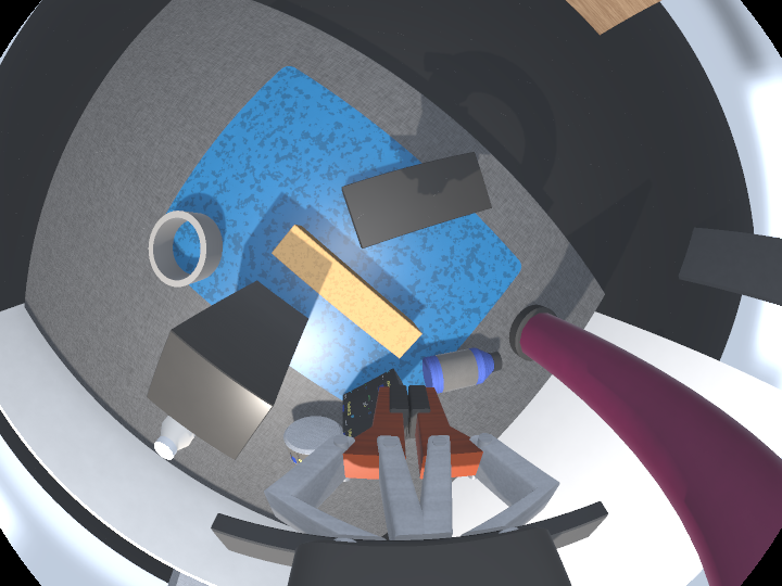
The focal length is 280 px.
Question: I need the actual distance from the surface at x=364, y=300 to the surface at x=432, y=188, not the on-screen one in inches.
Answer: 6.0 inches

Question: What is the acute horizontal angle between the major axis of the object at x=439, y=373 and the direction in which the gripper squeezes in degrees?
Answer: 8 deg

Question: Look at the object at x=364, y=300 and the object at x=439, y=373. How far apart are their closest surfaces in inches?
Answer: 1.6 inches

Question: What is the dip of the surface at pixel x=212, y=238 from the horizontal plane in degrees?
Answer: 90 deg

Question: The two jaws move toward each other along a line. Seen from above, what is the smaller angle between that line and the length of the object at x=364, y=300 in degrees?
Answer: 40 deg

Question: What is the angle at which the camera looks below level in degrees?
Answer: 76 deg

